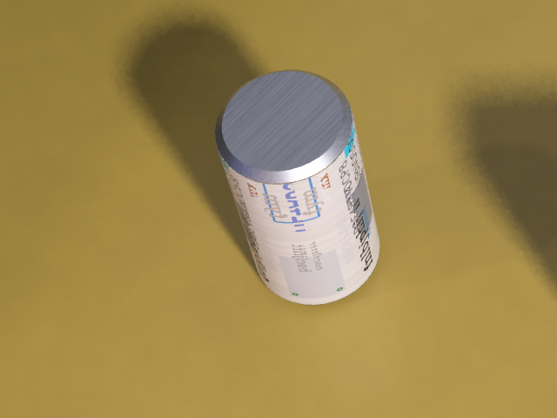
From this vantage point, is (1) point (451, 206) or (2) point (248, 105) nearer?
(2) point (248, 105)

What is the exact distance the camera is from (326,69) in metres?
1.025

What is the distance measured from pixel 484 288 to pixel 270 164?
152 mm

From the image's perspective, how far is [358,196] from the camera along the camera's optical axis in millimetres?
886

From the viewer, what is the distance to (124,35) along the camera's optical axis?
106.2 centimetres

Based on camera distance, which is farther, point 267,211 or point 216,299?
point 216,299

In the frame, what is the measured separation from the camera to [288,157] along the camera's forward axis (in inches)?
33.29

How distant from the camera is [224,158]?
0.855 m

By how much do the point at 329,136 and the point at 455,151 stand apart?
150 millimetres

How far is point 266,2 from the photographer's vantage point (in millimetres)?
1058

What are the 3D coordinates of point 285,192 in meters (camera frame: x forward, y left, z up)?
(0.850, -0.003, 0.008)

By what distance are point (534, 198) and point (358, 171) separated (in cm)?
12.5

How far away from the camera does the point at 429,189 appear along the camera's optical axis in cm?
97.0

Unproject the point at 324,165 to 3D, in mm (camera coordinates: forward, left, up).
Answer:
(844, -21, 20)

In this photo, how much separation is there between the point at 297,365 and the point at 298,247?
0.070 m

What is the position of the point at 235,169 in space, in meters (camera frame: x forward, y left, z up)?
(0.851, 0.020, 0.019)

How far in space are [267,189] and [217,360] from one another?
12.4 centimetres

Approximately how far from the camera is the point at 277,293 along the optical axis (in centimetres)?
94.1

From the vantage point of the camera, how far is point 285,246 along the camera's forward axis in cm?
89.1

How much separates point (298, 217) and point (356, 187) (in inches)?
1.35
